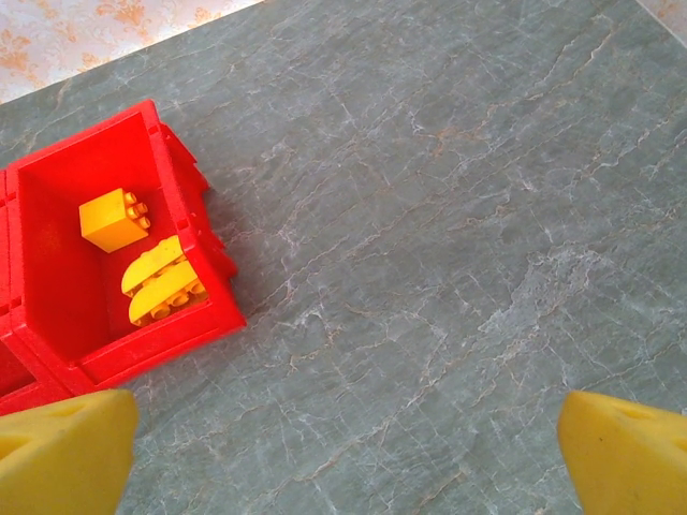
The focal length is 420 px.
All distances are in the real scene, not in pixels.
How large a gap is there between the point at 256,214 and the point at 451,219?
157 mm

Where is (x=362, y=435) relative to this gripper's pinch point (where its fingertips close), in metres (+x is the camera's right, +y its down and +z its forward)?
(0.009, 0.079, 0.170)

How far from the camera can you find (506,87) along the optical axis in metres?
0.354

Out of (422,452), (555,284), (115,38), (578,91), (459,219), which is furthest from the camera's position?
(115,38)

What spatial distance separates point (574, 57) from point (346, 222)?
243 millimetres

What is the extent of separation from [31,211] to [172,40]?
272mm

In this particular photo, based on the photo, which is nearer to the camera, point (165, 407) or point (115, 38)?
point (165, 407)

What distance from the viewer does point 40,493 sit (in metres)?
0.066

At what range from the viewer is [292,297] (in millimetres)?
311

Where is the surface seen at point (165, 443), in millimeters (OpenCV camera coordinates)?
(-124, 130, 284)

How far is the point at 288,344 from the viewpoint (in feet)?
0.973

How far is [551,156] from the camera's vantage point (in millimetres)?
319

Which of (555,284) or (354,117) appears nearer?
(555,284)

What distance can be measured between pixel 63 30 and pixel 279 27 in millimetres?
241

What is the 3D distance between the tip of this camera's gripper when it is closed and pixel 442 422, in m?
0.188

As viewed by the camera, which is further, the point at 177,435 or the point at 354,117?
the point at 354,117

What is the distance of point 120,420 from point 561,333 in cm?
25.7

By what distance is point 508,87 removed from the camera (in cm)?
35.4

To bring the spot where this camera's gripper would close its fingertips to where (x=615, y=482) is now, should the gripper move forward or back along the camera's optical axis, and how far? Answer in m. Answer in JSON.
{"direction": "back", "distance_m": 0.018}

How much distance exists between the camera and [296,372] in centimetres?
28.8

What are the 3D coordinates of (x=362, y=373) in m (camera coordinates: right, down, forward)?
(0.010, 0.080, 0.279)

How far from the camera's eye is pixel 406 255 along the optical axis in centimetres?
30.8

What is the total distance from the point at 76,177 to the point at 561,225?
0.371m

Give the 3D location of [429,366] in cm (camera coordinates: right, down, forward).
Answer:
(5.3, 7.3, 27.3)

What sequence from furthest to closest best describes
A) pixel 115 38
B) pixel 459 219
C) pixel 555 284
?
pixel 115 38 → pixel 459 219 → pixel 555 284

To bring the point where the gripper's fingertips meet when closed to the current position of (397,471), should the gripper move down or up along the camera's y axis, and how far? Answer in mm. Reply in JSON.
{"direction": "down", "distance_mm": 96}

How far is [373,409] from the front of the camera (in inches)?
10.57
